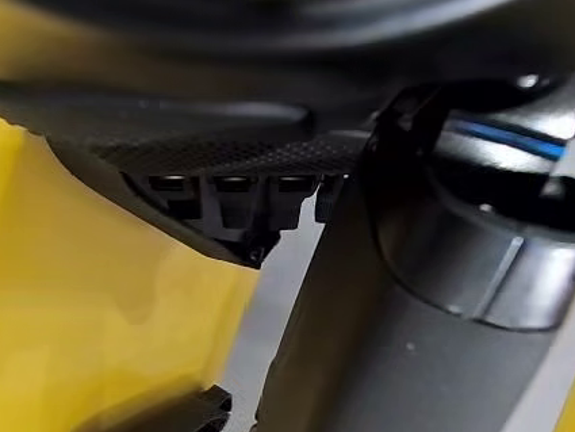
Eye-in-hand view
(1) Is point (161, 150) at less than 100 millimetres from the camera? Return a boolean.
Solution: true
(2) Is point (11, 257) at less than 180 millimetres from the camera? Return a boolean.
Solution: true
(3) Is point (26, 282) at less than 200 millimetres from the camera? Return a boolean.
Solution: true
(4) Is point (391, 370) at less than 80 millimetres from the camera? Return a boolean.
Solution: true
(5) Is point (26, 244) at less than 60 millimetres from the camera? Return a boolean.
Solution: false
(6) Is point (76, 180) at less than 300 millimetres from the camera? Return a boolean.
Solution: true
